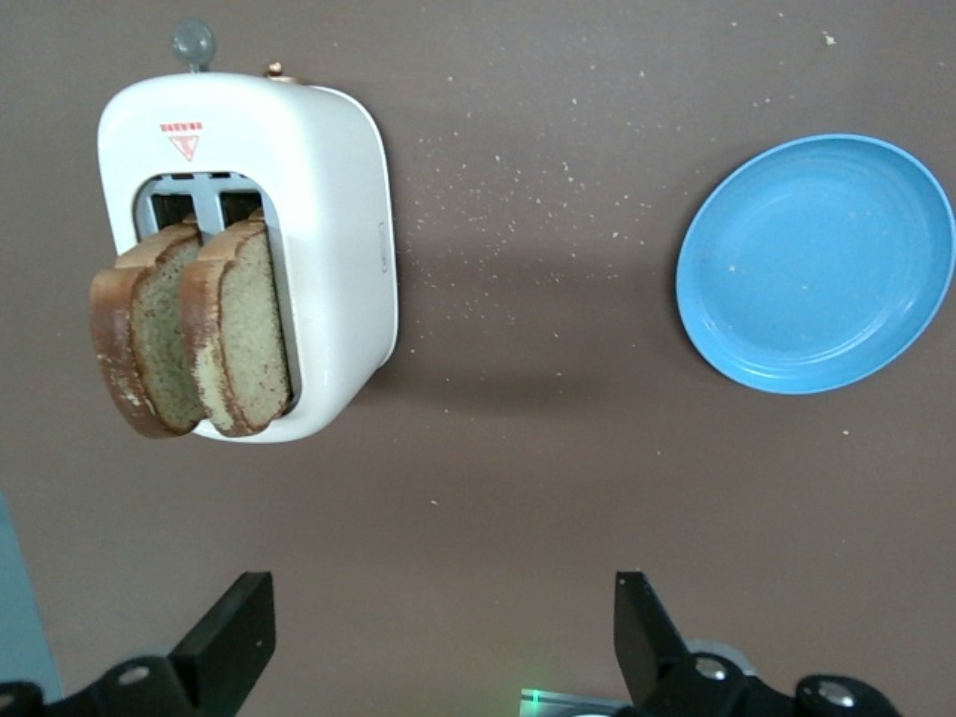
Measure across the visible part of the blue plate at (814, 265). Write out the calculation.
Actual span ≈ 19.6 cm
Edges: (815, 136), (815, 390)
Span in the image = 390 - 136 = 254 px
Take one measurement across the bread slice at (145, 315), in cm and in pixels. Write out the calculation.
Actual span ≈ 10.3 cm
Edges: (144, 240), (147, 434)
Span in the image = √((147 - 144)² + (434 - 240)²) = 194 px
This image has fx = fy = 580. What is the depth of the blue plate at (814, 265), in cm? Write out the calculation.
Distance = focal length · actual span / span in the image = 580 · 19.6 / 254 = 44.8 cm
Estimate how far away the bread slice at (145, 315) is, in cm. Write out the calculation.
Distance = focal length · actual span / span in the image = 580 · 10.3 / 194 = 30.8 cm
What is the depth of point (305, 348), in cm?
34.7
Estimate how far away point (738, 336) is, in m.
0.473
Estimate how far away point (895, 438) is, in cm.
49.8
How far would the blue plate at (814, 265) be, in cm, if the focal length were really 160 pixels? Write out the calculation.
Distance = focal length · actual span / span in the image = 160 · 19.6 / 254 = 12.3 cm
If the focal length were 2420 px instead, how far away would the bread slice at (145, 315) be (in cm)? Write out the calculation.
Distance = focal length · actual span / span in the image = 2420 · 10.3 / 194 = 128.5 cm
